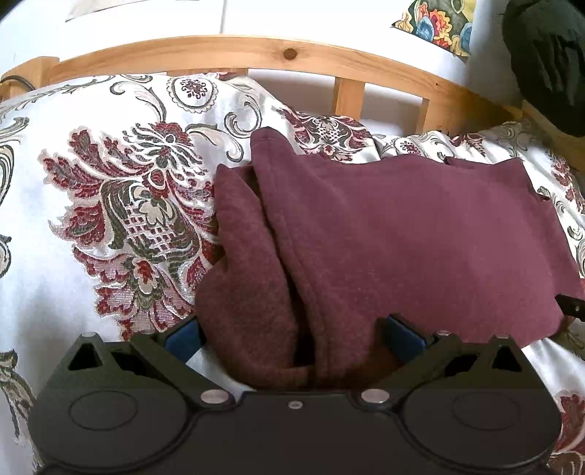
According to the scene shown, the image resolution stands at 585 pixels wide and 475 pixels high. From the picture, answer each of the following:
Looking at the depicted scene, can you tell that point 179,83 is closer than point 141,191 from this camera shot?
No

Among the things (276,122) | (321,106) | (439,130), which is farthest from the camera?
(439,130)

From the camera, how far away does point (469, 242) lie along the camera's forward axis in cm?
22.0

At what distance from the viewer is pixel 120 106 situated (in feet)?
0.583

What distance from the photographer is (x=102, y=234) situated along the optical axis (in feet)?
0.392

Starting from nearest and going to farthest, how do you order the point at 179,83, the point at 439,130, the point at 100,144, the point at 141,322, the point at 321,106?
the point at 141,322 < the point at 100,144 < the point at 179,83 < the point at 321,106 < the point at 439,130

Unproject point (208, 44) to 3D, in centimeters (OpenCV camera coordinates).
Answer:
(-12.1, -28.6, 28.3)

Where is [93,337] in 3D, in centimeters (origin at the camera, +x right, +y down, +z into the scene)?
(-7.4, 3.2, 7.6)

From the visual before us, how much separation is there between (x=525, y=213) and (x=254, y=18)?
49.9 cm

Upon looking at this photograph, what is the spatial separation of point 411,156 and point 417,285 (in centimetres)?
20.2

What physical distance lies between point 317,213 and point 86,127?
0.196 m

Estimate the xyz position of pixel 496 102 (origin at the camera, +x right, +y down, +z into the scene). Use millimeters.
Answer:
(548, -406, 506)

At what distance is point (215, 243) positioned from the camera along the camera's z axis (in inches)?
7.22

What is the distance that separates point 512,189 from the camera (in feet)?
0.921

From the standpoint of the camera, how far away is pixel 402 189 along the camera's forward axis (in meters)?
0.261

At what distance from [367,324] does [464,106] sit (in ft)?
1.801

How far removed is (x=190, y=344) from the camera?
0.115m

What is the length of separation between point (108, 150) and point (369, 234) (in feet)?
0.686

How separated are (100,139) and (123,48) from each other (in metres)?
0.247

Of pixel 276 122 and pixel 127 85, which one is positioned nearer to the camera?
pixel 127 85

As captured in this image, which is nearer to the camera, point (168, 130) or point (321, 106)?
point (168, 130)

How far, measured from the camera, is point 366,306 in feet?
0.510

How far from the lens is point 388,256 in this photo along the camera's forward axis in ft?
0.640
